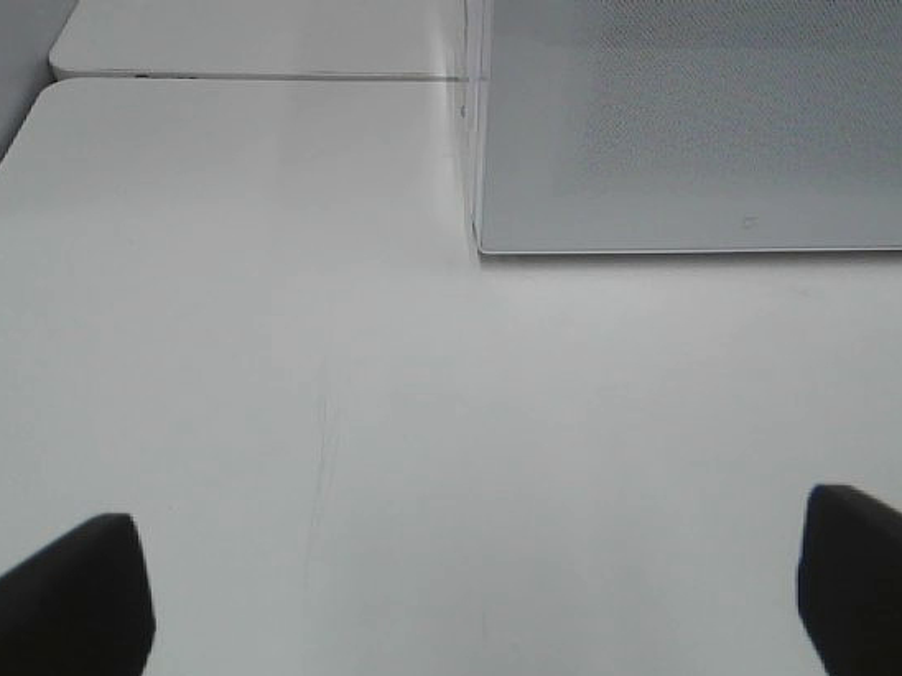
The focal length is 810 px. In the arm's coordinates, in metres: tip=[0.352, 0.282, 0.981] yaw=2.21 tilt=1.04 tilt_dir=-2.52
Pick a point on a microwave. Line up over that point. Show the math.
Microwave: pixel (746, 132)
Where the gripper would land: below the picture
Gap right in the picture: about 0.168 m
Gap up in the picture: about 0.357 m
Picture right, in the arm's axes = (cos(yaw), sin(yaw)) = (cos(2.21), sin(2.21)) = (-0.597, 0.803)
Picture up, in the arm's axes = (-sin(yaw), cos(yaw)) = (-0.803, -0.597)
Move = gap right * picture right + gap up * picture up = 0.168 * (-0.597, 0.803) + 0.357 * (-0.803, -0.597) = (-0.387, -0.078) m
Target = tip + move = (0.352, 0.282) + (-0.387, -0.078) = (-0.035, 0.204) m
Length of the move = sqrt((-0.387)^2 + (-0.078)^2) = 0.395 m
Lined up to begin with (within 0.02 m)? 0.395 >= 0.02, so no
